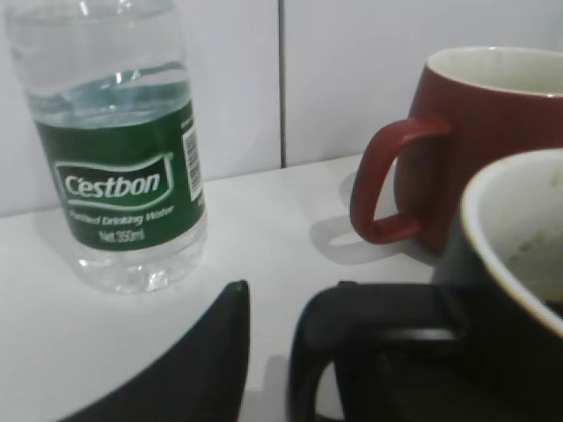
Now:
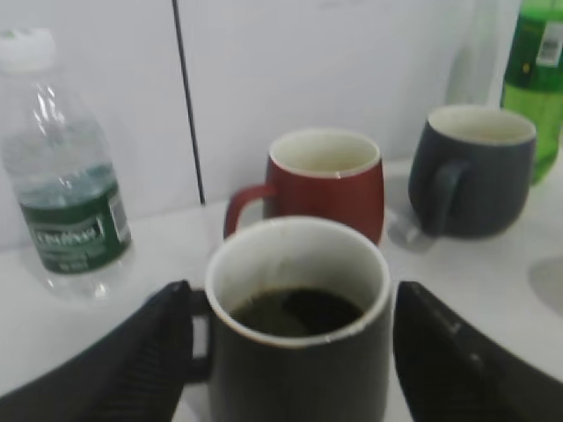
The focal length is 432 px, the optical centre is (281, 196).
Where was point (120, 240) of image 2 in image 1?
[193, 199]
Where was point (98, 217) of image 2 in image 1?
[165, 153]
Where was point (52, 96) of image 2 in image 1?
out of view
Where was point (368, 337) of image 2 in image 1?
out of view
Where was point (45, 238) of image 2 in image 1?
[77, 185]
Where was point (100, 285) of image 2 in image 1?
[160, 270]
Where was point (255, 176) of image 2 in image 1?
[355, 131]
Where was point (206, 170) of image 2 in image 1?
[293, 118]
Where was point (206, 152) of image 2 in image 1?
[296, 91]
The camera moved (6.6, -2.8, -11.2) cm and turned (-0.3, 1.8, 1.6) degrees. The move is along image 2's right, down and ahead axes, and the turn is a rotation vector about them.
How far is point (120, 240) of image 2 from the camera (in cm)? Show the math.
Match in image 1: (193, 199)
Lens distortion: small
Without the rotation = (193, 199) rotated by (0.3, -1.8, -1.6) degrees = (179, 199)
Parallax in x = 179 - 120 = 59 px
Pixels from centre = 179 - 281 = -102 px
Depth = (focal length * move right - pixels from centre * move ahead) / parallax = (432 * 6.6 - (-102) * (-11.2)) / 59 = (2851.2 - 1142.4) / 59 = 1708.8 / 59 = 29.0 cm
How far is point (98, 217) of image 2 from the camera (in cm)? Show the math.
Match in image 1: (165, 153)
Lens distortion: small
Without the rotation = (165, 153) rotated by (0.3, -1.8, -1.6) degrees = (149, 154)
Parallax in y = 154 - 217 = -63 px
Pixels from centre = 154 - 196 = -42 px
Depth = (focal length * move down - pixels from centre * move ahead) / parallax = (432 * (-2.8) - (-42) * (-11.2)) / (-63) = (-1209.6 - 470.4) / (-63) = -1680 / (-63) = 26.7 cm
